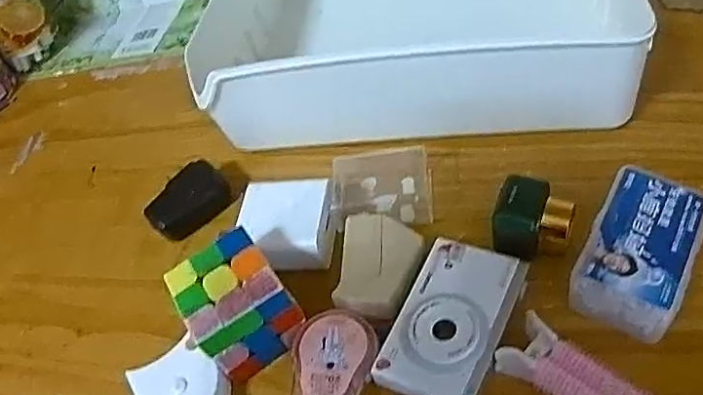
True or false: from the camera, it is false that the colour cube at <235, 290> is right of the blue-labelled pack? True
Moving the blue-labelled pack only sideways to close the gap with the black charger, does it go right or left? Left
If rows were numbered upward starting from the bottom edge, which of the pink tape dispenser or the black charger would be in a higher-numbered row? The black charger
If the photo were flipped vertically, which side would the black charger be on, left or right? Left
